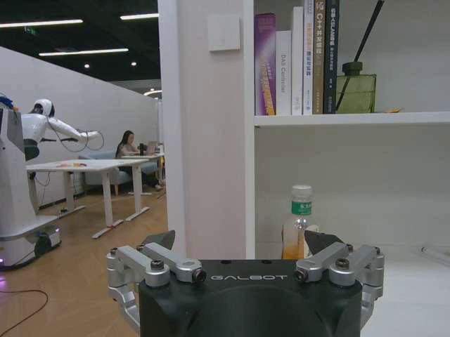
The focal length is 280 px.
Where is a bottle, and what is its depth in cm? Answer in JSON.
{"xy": [300, 220], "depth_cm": 56.0}
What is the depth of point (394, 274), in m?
0.608
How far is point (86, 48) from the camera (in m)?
6.462
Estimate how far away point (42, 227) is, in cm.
248.9
